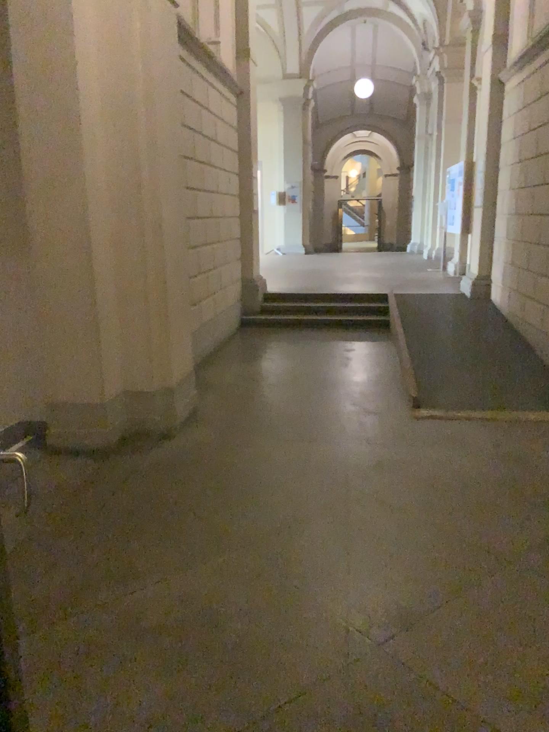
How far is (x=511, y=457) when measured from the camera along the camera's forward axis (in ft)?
12.5

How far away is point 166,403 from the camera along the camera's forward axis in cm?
423

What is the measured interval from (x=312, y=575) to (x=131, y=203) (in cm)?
256

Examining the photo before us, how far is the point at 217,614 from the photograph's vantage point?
2.32m

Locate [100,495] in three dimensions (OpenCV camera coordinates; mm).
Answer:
(-943, 744, 3326)

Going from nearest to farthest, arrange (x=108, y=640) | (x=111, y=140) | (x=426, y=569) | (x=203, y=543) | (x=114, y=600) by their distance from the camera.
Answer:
(x=108, y=640)
(x=114, y=600)
(x=426, y=569)
(x=203, y=543)
(x=111, y=140)

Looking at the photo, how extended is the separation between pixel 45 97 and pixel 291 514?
2.71 m

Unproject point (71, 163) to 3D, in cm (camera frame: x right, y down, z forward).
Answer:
(-116, -113, 353)

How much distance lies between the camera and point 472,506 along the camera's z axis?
3.19 metres

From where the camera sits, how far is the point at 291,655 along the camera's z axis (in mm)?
2111

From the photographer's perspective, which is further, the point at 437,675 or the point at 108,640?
the point at 108,640

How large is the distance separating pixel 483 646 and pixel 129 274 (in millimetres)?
2947

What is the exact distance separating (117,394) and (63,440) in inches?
17.5

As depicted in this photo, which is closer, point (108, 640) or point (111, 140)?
point (108, 640)

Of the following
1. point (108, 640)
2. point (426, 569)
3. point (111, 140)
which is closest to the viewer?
point (108, 640)

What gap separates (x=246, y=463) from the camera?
12.4ft

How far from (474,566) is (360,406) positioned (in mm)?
2281

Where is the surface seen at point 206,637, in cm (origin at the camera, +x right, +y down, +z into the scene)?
(-24, 101, 220)

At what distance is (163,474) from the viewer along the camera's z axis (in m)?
3.61

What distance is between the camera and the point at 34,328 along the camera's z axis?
4.15 meters

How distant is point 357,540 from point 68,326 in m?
2.16

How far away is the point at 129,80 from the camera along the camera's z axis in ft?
12.3

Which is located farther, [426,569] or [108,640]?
[426,569]
